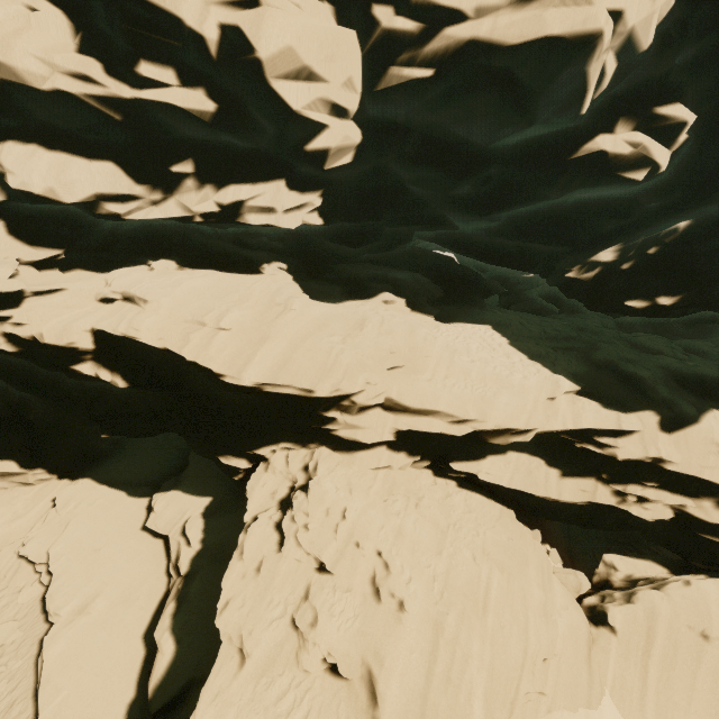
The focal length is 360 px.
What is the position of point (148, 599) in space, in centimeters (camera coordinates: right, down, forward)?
(-756, 861, 1291)

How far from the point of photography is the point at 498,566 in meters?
10.4

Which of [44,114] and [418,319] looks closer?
[44,114]

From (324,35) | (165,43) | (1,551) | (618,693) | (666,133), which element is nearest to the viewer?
(165,43)

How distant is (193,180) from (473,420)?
1119 centimetres

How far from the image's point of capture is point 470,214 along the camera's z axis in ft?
50.6

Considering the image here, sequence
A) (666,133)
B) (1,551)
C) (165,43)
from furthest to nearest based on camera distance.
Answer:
1. (1,551)
2. (666,133)
3. (165,43)

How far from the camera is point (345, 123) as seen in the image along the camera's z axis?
36.2 ft

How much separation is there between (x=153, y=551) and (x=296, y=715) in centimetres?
1030

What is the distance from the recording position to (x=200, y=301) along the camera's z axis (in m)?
11.2

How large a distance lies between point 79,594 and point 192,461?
659 cm

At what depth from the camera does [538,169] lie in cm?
1241

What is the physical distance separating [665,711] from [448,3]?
65.0ft

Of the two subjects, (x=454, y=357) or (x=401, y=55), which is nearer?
(x=401, y=55)

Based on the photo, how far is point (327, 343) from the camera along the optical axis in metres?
11.4

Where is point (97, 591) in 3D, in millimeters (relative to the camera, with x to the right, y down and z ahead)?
(-9497, 8399, 13016)

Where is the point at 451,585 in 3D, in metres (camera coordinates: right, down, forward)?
(2.31, 5.72, 9.09)

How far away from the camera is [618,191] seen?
14.5 m

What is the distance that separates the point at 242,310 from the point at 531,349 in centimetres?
1133

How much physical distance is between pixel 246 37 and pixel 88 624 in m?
18.0

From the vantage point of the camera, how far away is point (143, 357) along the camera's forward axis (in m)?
11.9

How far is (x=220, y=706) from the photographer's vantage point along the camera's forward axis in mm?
7406

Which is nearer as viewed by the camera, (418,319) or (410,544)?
(410,544)
